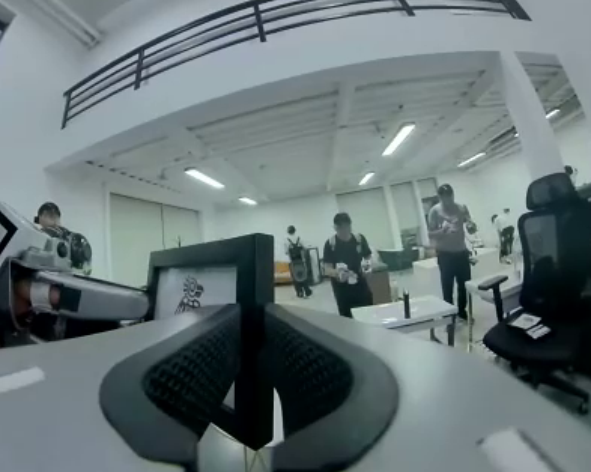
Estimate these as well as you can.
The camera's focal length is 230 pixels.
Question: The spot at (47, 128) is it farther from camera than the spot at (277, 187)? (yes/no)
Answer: No.

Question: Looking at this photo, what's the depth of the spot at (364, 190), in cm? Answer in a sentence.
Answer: The range from the camera to the spot at (364, 190) is 612cm.

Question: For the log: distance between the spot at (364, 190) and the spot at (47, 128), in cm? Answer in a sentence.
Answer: The spot at (364, 190) and the spot at (47, 128) sit about 692cm from each other.

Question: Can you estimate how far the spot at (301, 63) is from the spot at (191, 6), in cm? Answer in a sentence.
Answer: The spot at (191, 6) and the spot at (301, 63) sit about 222cm from each other.

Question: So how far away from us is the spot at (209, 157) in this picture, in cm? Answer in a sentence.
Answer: From where the picture was taken, the spot at (209, 157) is about 310cm away.

